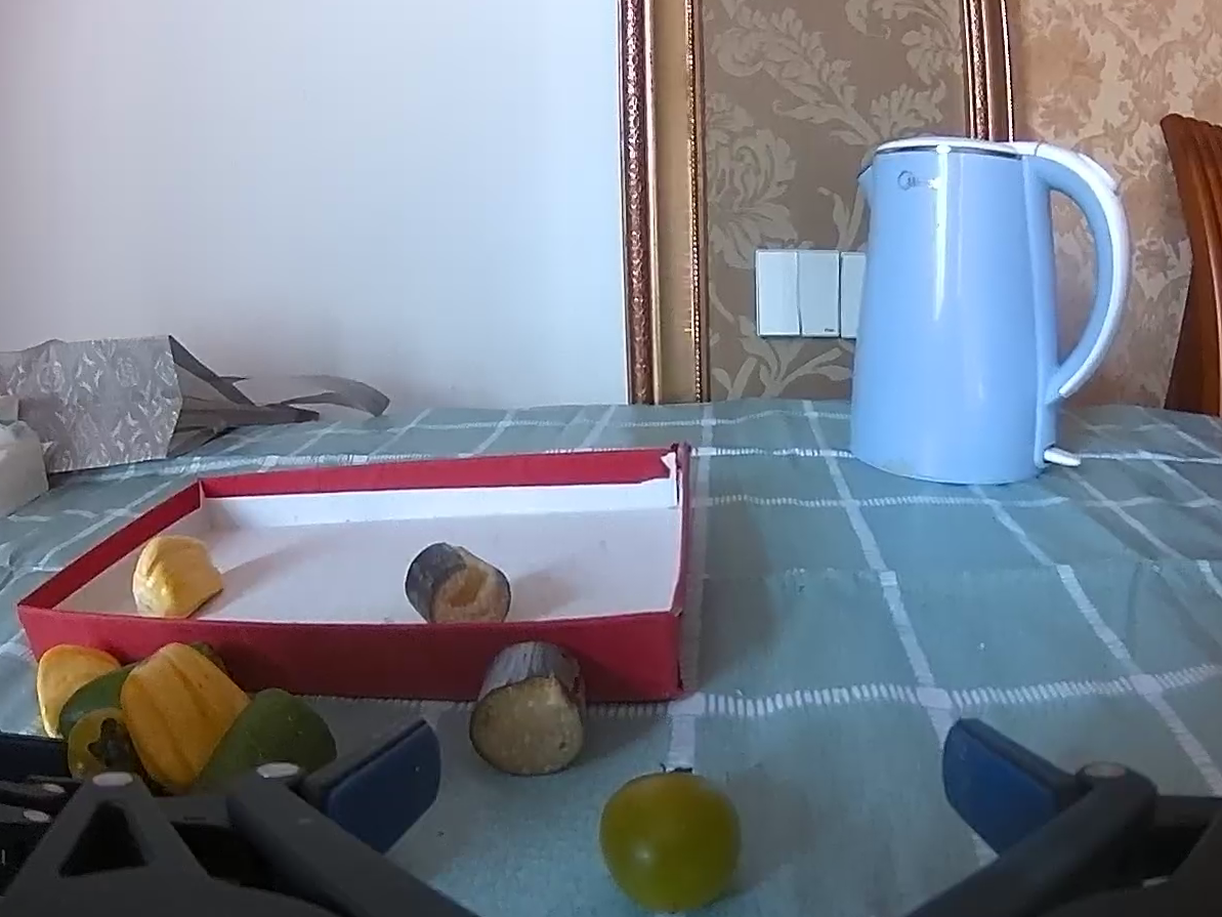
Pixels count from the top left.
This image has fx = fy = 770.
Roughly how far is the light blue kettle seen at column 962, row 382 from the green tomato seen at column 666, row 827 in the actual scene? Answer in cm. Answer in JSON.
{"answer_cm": 39.8}
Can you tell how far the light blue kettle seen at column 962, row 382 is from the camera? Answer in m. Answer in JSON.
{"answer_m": 0.479}
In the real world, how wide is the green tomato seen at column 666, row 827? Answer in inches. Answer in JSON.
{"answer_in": 1.3}
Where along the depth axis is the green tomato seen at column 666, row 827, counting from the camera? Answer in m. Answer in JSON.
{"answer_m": 0.172}
